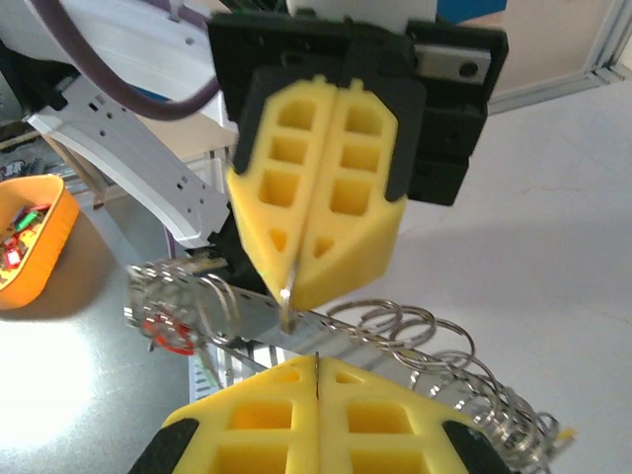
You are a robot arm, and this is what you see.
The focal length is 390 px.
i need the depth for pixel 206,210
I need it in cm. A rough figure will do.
About 44 cm.
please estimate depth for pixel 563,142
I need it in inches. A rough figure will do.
The depth is 25 in.
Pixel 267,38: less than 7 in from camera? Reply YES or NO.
YES
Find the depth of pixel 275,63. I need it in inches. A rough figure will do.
Around 5 in.
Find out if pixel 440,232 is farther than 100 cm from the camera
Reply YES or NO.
NO
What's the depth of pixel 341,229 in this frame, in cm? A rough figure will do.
Approximately 10 cm.
